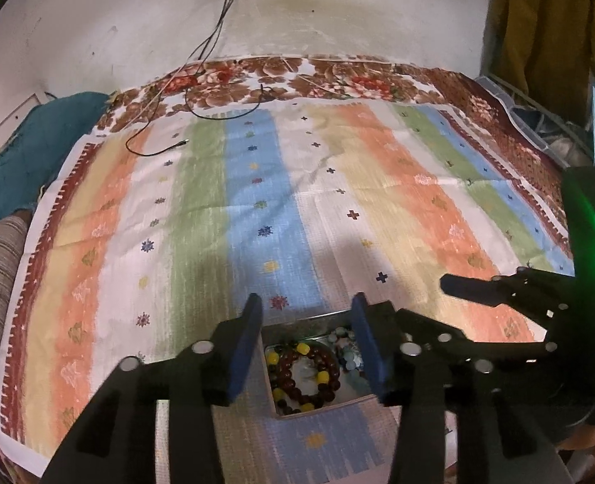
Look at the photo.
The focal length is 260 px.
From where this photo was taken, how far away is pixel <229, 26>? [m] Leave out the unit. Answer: 0.65
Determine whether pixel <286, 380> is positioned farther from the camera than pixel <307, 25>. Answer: no
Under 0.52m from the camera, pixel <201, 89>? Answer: no
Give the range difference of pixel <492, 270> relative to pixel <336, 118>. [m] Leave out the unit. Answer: -0.27
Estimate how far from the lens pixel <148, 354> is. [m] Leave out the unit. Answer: 0.25
